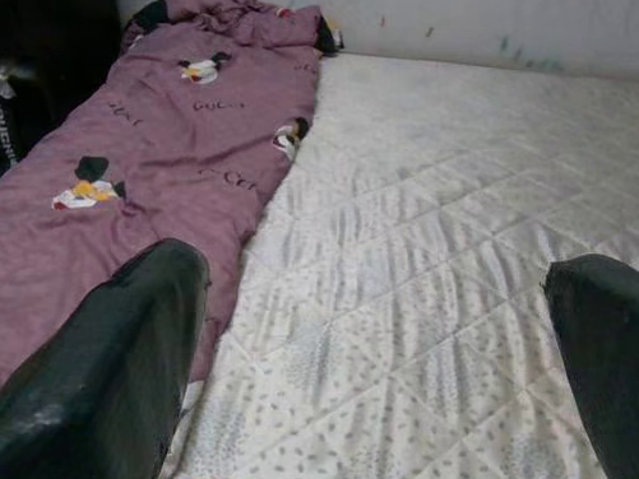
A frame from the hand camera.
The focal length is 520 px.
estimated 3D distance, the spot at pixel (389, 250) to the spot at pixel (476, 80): 0.701 meters
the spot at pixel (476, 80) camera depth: 1.215 meters
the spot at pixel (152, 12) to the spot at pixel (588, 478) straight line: 1.281 meters
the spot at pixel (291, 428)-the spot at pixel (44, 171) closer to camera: the spot at pixel (291, 428)
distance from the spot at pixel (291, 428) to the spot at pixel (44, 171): 0.576 meters
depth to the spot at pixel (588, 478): 0.452 meters
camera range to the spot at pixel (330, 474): 0.454 meters
